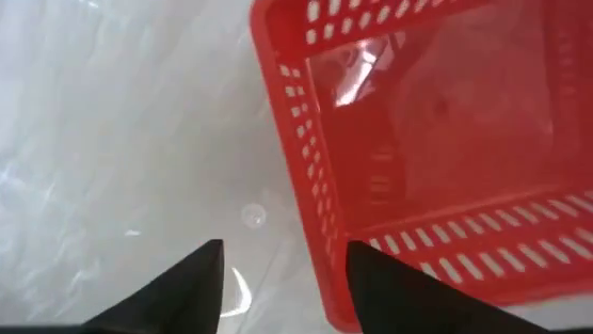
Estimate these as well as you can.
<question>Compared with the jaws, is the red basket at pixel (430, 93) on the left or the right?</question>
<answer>Right</answer>
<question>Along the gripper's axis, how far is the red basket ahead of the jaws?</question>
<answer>5.3 cm</answer>
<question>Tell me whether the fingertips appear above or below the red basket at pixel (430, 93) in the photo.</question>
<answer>Below</answer>
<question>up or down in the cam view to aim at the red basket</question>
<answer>Up</answer>
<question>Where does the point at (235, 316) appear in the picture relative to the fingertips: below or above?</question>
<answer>Below</answer>
